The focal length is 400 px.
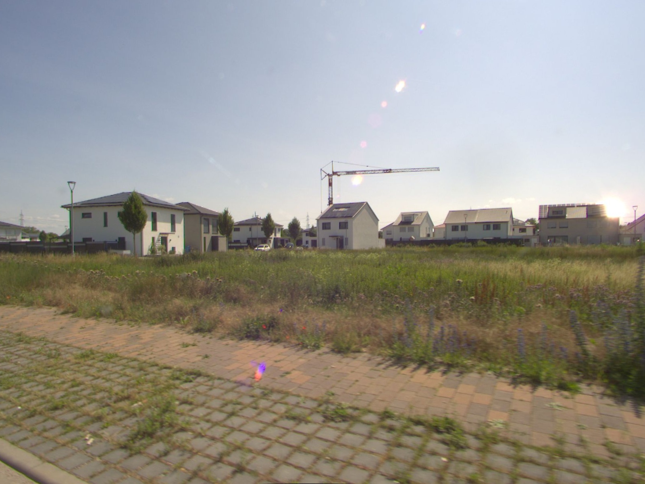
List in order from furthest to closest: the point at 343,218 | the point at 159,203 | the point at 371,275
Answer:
1. the point at 343,218
2. the point at 159,203
3. the point at 371,275

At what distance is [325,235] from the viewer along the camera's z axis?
248ft

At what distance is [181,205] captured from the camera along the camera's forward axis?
64.8 meters

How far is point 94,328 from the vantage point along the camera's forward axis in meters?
6.83

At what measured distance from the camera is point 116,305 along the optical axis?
7.98m

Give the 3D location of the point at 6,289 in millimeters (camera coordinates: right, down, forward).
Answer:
(-8682, 1243, 10480)

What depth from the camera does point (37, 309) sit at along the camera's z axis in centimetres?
875

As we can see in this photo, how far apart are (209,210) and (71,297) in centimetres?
5982

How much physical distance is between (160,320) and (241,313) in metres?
1.47

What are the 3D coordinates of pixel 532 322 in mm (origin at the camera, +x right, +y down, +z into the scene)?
(2953, 1085, 5682)

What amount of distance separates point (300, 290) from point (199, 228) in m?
56.1

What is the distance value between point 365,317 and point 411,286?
7450mm

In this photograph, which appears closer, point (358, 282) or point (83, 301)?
point (83, 301)

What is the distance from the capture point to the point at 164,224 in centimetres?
5054

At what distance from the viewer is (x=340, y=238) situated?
240ft

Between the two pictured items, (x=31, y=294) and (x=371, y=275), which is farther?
(x=371, y=275)

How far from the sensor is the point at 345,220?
73788 millimetres

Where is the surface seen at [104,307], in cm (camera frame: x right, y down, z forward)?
(-447, 129, 790)

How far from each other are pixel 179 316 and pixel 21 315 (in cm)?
392

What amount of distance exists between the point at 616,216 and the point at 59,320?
99.0m

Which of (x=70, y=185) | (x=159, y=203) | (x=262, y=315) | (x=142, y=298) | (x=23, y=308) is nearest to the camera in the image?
(x=262, y=315)

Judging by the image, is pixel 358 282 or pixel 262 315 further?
pixel 358 282

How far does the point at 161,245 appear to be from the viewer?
1965 inches
